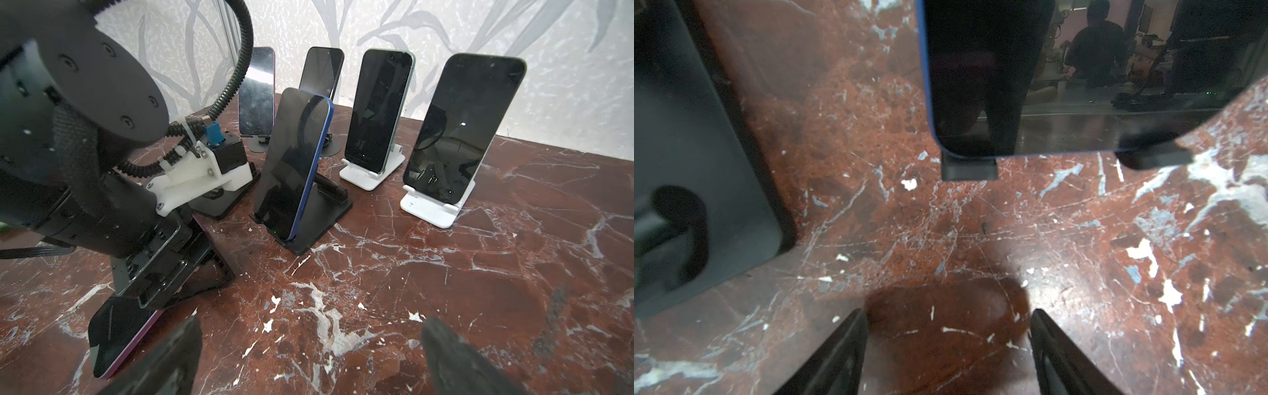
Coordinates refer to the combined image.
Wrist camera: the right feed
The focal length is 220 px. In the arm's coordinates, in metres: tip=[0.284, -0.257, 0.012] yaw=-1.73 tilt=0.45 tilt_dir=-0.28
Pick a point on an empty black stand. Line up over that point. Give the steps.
Empty black stand: pixel (701, 137)
Where the gripper would land: (949, 317)
Error right in the image ≈ -0.097 m
Error up in the image ≈ 0.073 m
Image right, in the arm's axes = (cos(yaw), sin(yaw)) = (cos(-1.73), sin(-1.73)) = (-0.159, -0.987)
Image up, in the arm's axes = (-sin(yaw), cos(yaw)) = (0.987, -0.159)
Move = error right × image right + error up × image up = -0.097 × (-0.159, -0.987) + 0.073 × (0.987, -0.159) = (0.087, 0.084) m
New position = tip + move = (0.284, -0.257) + (0.087, 0.084) = (0.371, -0.173) m
Distance to move = √(0.087² + 0.084²) = 0.121 m
Lined up before the move (within 0.02 m)? 0.121 ≥ 0.02, so no
